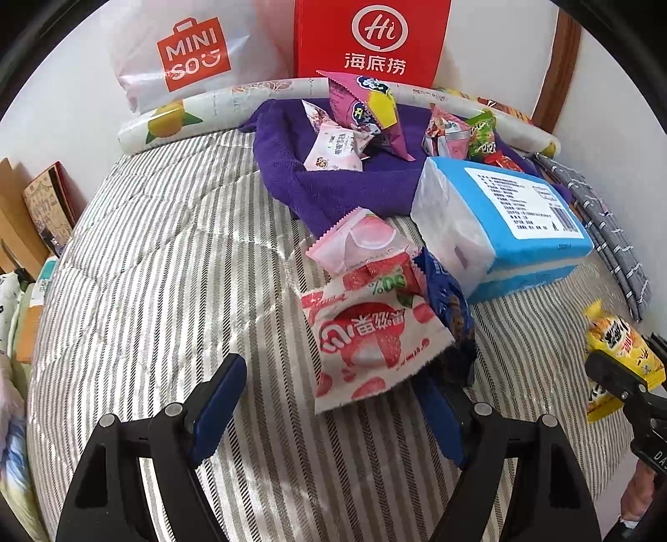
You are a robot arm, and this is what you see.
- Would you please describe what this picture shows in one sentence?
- Black gripper jaws reach over a striped cloth surface scattered with colourful snack packets, a purple cloth, a blue and white package and some shopping bags.
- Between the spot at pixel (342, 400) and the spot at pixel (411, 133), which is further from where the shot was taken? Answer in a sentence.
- From the camera's viewpoint, the farther of the spot at pixel (411, 133) and the spot at pixel (342, 400) is the spot at pixel (411, 133).
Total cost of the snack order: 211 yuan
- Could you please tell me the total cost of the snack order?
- 211 yuan
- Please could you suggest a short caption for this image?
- Snack packets on striped fabric
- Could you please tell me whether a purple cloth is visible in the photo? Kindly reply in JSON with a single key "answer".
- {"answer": "yes"}
